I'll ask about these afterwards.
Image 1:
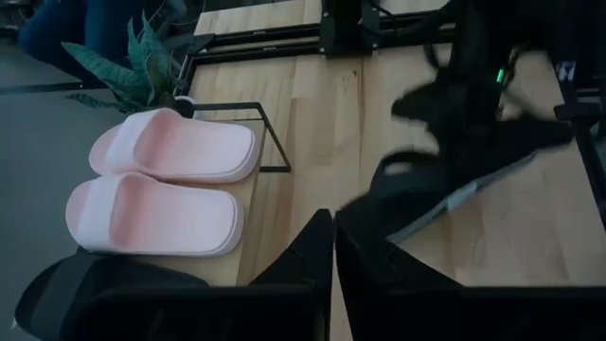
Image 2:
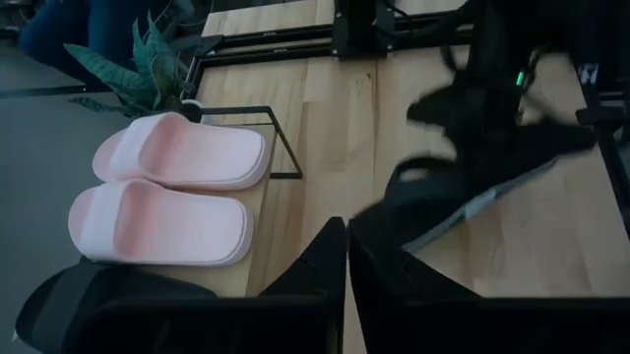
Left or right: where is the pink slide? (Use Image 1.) left
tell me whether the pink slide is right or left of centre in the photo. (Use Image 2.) left
